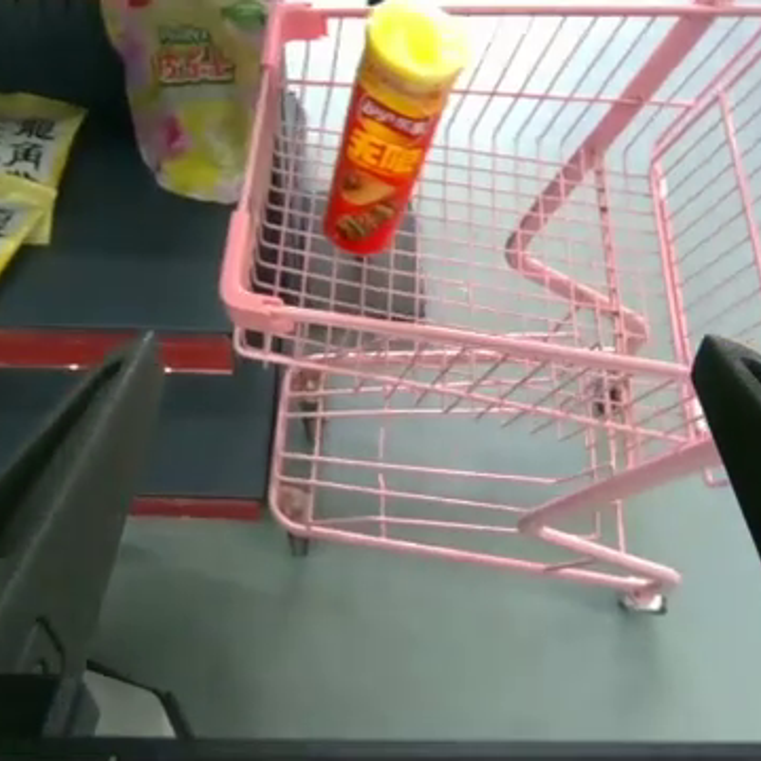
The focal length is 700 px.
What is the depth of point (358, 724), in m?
1.05
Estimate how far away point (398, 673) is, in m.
1.08
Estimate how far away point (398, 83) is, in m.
0.44
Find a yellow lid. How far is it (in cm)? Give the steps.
Pixel: (419, 39)
Edge pixels: (368, 43), (466, 43)
Apparent size = 466 − 368 = 98 px
Physical size ≈ 6.4 cm
Depth = focal length × physical size / apparent size = 700 × 6.4 / 98 = 45.7 cm
